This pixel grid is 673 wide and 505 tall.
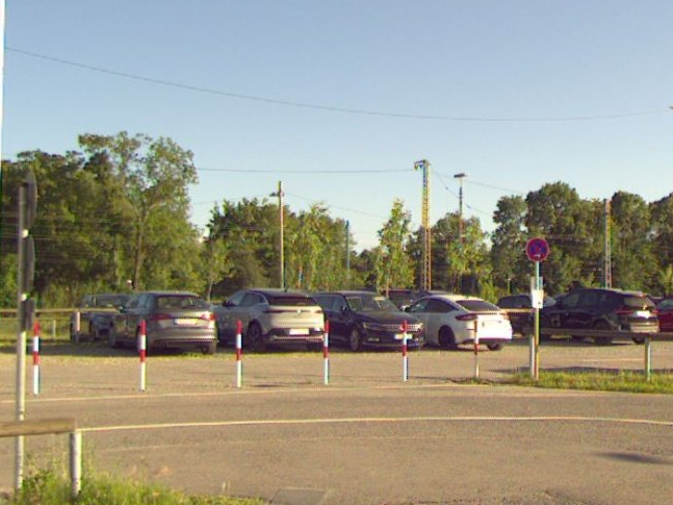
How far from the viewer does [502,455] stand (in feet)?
32.4

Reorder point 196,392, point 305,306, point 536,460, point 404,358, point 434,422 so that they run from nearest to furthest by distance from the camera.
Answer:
point 536,460 < point 434,422 < point 196,392 < point 404,358 < point 305,306

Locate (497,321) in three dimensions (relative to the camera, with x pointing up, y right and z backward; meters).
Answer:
(-1.76, 4.29, -26.91)

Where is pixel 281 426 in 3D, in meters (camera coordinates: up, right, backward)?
(-1.85, -0.59, -11.35)

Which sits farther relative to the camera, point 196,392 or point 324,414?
point 196,392

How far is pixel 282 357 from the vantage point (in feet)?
67.8

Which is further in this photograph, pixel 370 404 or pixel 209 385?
pixel 209 385

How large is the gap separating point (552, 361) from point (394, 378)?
5255 millimetres

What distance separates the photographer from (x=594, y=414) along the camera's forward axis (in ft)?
41.5

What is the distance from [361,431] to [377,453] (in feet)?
4.26

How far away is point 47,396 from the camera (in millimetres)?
13747

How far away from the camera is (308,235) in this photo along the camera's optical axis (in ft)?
94.5

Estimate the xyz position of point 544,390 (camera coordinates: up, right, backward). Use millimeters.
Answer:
(-1983, 3113, -15087)

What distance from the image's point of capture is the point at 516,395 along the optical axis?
47.2 feet

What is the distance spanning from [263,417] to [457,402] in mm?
3017

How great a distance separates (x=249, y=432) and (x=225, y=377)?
5.74 metres

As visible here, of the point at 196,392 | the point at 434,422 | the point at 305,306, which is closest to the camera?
the point at 434,422

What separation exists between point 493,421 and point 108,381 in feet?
21.0

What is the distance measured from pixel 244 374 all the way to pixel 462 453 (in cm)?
764

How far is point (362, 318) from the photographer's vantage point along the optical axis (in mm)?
25270

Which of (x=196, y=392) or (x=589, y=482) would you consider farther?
(x=196, y=392)

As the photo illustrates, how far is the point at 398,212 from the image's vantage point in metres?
31.1

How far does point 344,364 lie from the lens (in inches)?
758
